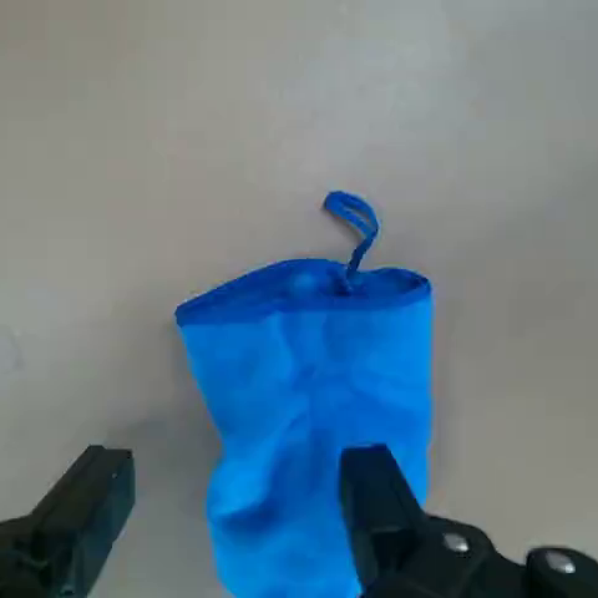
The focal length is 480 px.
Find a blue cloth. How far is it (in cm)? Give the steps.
Position in the image: (309, 349)
Endpoints: (212, 415), (429, 381)
Size in pixels = √((429 - 212)² + (415 - 381)²) = 220 px
Actual size ≈ 9.2 cm
Distance from the camera = focal length × actual size / size in pixels = 480 × 9.2 / 220 = 20.1 cm
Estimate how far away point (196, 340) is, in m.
0.192
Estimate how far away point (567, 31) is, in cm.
20.8
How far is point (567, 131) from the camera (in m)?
0.214
